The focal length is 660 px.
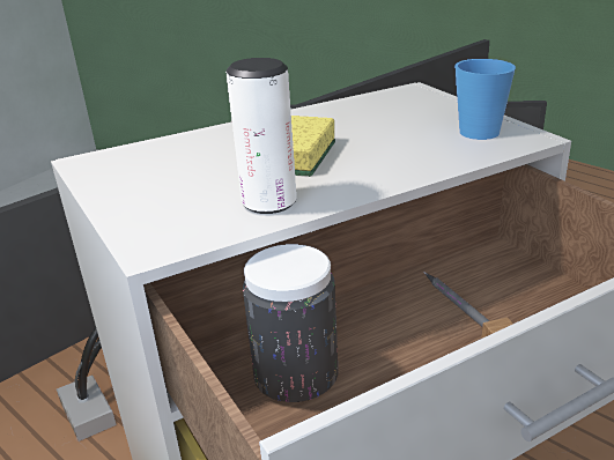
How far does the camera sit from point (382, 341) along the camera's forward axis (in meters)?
0.692

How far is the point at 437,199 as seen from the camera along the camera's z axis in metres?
0.789

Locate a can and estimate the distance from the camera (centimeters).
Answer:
(263,133), 58.7 centimeters

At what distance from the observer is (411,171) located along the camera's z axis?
700 millimetres

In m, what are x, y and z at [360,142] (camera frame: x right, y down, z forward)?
(0.063, -0.102, 0.779)

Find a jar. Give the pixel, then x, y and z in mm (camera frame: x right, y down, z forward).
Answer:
[291,321], at (-12, 79, 568)

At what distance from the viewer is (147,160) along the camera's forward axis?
0.760 metres

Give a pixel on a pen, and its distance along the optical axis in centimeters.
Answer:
(458,301), 73.2 centimeters

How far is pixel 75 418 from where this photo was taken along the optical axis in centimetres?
103.2

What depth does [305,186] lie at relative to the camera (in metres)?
0.679

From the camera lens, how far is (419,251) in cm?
80.9

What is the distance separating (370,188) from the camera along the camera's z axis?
66.7 centimetres

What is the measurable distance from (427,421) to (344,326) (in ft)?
0.879

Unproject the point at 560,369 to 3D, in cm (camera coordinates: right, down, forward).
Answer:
(20.6, 11.3, 52.1)

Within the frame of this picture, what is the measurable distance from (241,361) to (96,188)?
230mm
